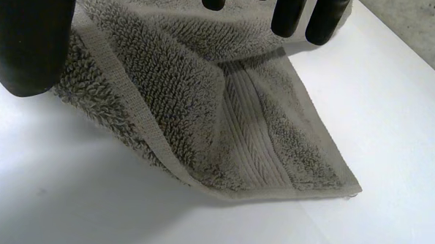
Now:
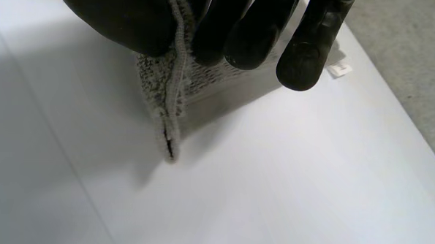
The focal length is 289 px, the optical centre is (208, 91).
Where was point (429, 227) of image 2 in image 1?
out of view
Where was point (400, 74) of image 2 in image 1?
out of view
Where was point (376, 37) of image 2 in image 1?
out of view
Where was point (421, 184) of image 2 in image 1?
out of view
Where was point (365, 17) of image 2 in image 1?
[423, 33]
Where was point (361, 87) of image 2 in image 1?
[432, 97]
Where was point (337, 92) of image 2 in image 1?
[411, 103]
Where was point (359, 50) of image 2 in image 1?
[422, 63]
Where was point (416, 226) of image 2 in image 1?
out of view
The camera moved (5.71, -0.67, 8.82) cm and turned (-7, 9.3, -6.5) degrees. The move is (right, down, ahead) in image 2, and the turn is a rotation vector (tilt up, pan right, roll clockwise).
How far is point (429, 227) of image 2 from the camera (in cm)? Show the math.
In image 1: out of view, so can't triangulate
Depth by eye ≈ 37.3 cm
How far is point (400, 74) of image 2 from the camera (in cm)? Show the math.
In image 1: out of view, so can't triangulate
Depth by eye ≈ 50.6 cm
